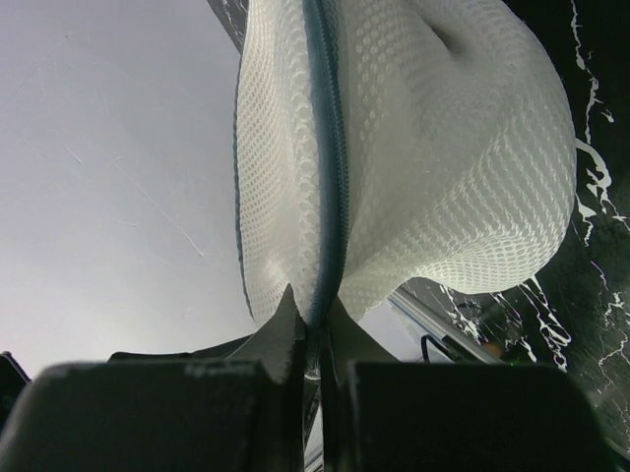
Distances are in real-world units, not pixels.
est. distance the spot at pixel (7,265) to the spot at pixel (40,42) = 285 millimeters
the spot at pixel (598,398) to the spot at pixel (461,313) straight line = 160 millimeters
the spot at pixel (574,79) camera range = 139 millimeters
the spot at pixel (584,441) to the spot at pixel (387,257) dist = 94 millimeters
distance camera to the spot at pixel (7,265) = 507 millimeters
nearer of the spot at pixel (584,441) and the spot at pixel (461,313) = the spot at pixel (584,441)
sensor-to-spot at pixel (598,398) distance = 292 millimeters
